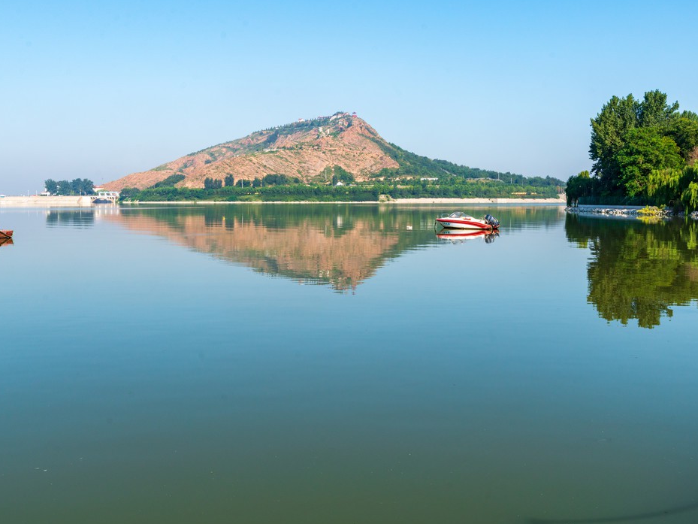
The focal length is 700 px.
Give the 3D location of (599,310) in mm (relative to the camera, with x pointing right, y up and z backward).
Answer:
(6971, -1359, -19838)

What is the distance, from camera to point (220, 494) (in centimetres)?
797

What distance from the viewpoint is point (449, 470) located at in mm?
8651

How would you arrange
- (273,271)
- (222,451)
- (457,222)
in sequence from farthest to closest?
1. (457,222)
2. (273,271)
3. (222,451)

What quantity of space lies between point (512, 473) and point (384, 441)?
1.76m

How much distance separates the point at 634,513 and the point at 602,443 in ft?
6.17

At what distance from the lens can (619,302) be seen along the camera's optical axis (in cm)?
2125

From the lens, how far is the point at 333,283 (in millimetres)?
25012

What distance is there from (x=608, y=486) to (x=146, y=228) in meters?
60.3

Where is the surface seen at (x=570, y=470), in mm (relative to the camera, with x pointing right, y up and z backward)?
(2711, -2549, -8731)

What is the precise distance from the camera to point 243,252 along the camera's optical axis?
123 ft

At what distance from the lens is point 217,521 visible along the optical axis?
292 inches

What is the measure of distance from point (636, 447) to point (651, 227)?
57.9 metres

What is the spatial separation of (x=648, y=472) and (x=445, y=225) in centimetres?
5082

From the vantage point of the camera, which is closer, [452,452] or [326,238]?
[452,452]

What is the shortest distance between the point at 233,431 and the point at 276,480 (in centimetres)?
168

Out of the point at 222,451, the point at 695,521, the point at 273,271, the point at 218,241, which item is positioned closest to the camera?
the point at 695,521

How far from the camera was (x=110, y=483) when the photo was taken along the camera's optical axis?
26.9ft

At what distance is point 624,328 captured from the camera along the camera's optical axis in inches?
686

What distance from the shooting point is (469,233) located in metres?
55.8

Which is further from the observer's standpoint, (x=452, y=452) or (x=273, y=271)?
(x=273, y=271)

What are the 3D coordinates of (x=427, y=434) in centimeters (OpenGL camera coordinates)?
(109, -239, -983)

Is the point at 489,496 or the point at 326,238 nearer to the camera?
the point at 489,496
